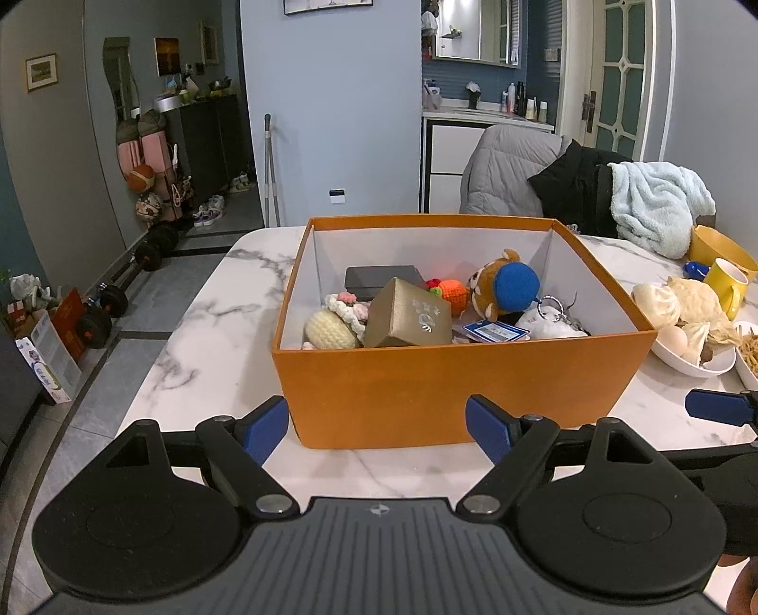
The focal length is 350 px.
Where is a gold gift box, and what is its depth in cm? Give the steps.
Location: (409, 314)
Opposite edges: (369, 313), (450, 311)
Size in pixels = sqrt((450 - 369)^2 + (313 - 311)^2) = 81 px
Actual size: about 6.7 cm
Distance from the camera = focal length * actual size / size in pixels = 350 * 6.7 / 81 = 29.0 cm
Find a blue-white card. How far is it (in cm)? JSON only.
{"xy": [495, 329], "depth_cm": 31.6}
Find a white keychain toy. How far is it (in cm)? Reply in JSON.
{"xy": [549, 322], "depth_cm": 30.0}
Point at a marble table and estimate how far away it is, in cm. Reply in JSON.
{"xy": [199, 331], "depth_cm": 40.3}
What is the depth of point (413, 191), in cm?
188.5
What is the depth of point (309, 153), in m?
1.713
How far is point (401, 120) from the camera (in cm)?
162.2
